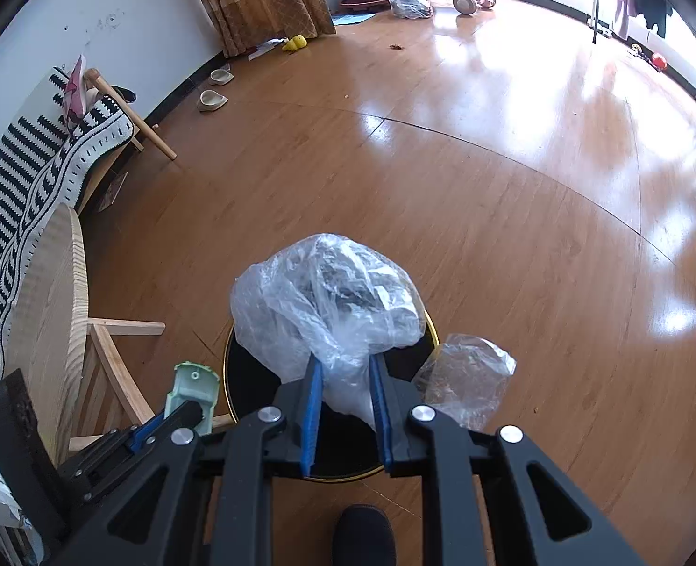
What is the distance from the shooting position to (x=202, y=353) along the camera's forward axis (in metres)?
0.62

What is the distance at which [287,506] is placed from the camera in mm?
446

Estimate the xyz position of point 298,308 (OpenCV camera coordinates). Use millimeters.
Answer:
(-20, 11, 117)

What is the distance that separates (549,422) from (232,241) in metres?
0.84

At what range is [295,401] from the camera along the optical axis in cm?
8.6

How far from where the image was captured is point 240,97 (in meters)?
1.08

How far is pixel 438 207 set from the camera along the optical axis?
60.0cm

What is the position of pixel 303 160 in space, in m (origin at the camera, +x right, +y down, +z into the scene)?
(-0.127, -0.354, 0.766)

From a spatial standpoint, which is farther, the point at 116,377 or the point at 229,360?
the point at 116,377

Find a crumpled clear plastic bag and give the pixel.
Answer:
(327, 298)

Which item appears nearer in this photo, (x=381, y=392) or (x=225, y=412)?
(x=381, y=392)

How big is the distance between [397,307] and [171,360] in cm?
74.5

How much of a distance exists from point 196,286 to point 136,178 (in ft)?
3.24

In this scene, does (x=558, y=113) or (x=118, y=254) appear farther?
(x=118, y=254)

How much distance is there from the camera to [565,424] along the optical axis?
0.37m

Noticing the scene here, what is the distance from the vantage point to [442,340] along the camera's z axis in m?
0.50

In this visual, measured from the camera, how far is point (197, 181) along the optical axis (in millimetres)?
889

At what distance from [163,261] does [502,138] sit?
107.8 centimetres
